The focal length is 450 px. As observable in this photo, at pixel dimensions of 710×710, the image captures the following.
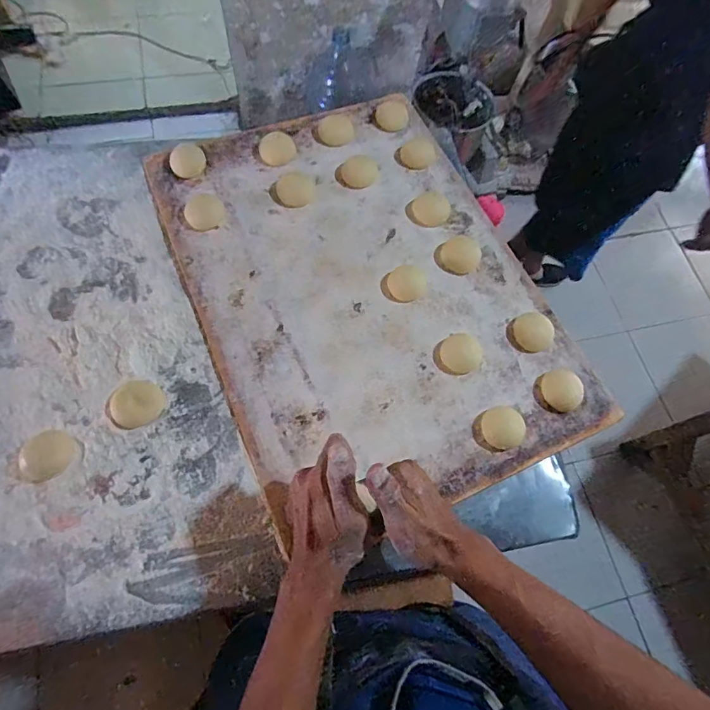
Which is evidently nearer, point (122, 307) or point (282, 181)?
point (122, 307)

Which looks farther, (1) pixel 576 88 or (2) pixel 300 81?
(2) pixel 300 81

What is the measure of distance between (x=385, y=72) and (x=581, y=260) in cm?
108.4

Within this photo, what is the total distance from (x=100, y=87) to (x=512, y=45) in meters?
1.822

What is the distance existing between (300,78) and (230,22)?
11.76 inches

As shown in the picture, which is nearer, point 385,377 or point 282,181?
point 385,377

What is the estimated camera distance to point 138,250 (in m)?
0.610

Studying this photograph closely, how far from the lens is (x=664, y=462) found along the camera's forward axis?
126.0cm

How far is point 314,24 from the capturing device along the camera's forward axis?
5.421 ft

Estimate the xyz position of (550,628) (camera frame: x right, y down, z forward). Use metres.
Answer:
(0.147, 0.206, 0.341)

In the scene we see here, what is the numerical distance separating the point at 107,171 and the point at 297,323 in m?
0.371

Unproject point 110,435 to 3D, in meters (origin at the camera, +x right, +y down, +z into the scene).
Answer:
(-0.274, 0.090, 0.507)

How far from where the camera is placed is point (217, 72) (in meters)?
2.105

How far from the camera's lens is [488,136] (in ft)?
5.424

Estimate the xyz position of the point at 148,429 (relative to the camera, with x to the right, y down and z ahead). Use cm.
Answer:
(-23.4, 8.4, 51.3)

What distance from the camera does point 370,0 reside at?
5.289 ft

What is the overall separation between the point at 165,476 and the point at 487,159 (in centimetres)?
164.3

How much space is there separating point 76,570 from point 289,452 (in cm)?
23.7

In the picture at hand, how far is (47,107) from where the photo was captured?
2053mm

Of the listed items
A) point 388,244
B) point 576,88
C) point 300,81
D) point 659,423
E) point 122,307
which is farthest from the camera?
point 300,81

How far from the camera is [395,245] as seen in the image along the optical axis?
0.629m

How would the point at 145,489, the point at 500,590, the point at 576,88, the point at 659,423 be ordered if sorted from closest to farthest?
the point at 500,590, the point at 145,489, the point at 576,88, the point at 659,423

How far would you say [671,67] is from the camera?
0.881m
